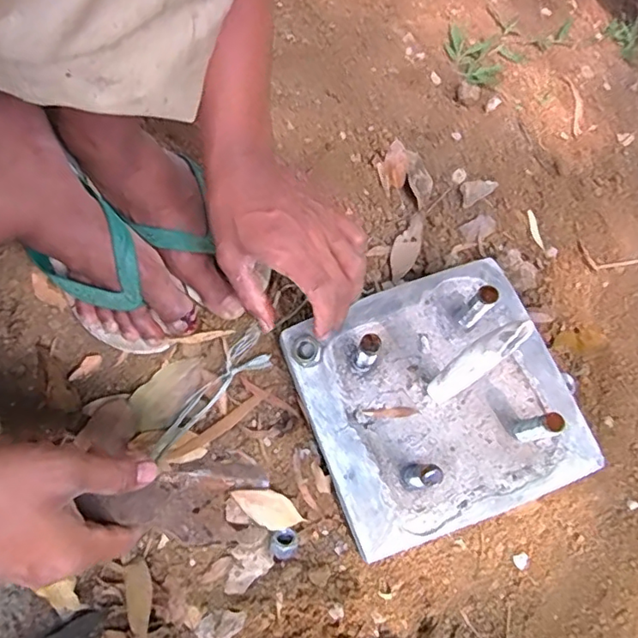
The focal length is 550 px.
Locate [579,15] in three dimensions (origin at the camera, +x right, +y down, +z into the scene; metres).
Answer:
(0.338, -0.393, 0.715)

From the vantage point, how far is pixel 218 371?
1.670ft

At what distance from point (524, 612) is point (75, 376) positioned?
45.0cm

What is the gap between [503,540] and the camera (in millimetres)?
484

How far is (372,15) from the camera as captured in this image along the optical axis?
0.65m

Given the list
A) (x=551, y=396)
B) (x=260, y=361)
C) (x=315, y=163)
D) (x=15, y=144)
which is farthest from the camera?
(x=315, y=163)

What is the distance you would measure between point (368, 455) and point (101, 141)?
32.5cm

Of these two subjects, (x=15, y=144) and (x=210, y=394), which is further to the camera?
(x=210, y=394)

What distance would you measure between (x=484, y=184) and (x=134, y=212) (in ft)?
1.17

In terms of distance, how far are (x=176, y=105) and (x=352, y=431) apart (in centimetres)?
26.8

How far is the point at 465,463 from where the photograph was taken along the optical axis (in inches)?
17.22

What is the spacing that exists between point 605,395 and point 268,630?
39.4cm

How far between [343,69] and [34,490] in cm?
52.0

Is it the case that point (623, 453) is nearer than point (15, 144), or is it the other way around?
point (15, 144)

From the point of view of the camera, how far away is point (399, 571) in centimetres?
46.6

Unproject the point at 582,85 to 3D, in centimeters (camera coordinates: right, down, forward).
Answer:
(33.0, -29.2, 68.9)

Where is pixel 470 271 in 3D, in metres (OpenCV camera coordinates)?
(0.133, -0.042, 0.485)

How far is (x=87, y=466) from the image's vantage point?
0.31 m

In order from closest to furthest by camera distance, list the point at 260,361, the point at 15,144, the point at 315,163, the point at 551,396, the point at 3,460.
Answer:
the point at 3,460 → the point at 15,144 → the point at 551,396 → the point at 260,361 → the point at 315,163

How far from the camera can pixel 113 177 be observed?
1.523 feet

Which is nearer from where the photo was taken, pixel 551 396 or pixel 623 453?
pixel 551 396

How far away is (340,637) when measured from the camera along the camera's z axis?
44.9cm

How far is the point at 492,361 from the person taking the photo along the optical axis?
1.012 feet
